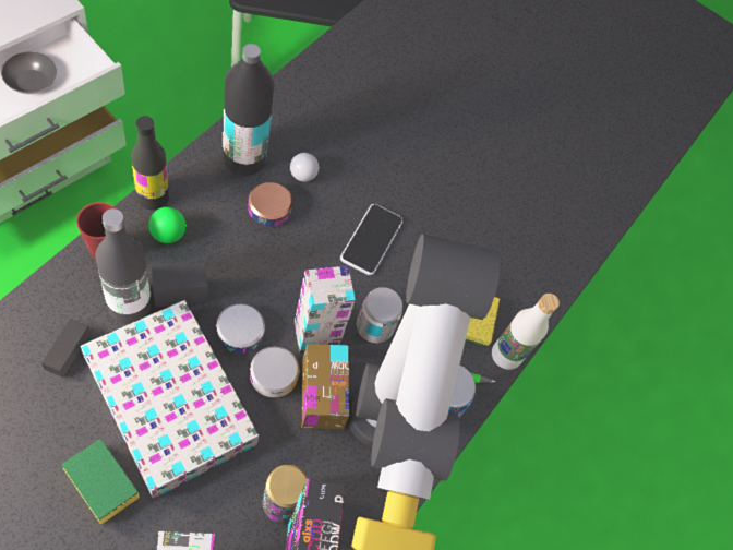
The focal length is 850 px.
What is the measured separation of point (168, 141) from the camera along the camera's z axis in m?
2.77

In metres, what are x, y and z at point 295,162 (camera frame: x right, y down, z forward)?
(-0.141, -0.222, 1.662)

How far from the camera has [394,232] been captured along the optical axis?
5.480 feet

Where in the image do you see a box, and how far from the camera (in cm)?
(325, 386), 142.8 cm

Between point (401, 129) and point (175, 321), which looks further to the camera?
point (401, 129)

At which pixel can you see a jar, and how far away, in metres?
(380, 314), 1.481 metres

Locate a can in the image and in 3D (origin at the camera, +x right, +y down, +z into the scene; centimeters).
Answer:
[240,327], at (-22.3, 9.4, 149.5)

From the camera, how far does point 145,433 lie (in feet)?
4.48

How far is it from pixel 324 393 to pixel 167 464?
0.912ft

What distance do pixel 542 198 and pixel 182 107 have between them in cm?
150.8

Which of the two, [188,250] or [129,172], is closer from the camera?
[188,250]

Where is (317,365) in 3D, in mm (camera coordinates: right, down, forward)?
(-83, 154, 1444)

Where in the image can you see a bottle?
[247, 112]

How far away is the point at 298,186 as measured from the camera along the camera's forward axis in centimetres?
169.4

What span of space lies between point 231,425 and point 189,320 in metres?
0.20

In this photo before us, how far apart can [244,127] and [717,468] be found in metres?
1.84

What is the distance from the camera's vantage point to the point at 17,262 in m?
2.49

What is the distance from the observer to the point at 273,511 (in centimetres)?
132.8

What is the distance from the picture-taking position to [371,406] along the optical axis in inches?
53.62

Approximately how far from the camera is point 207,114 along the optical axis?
284.9 centimetres
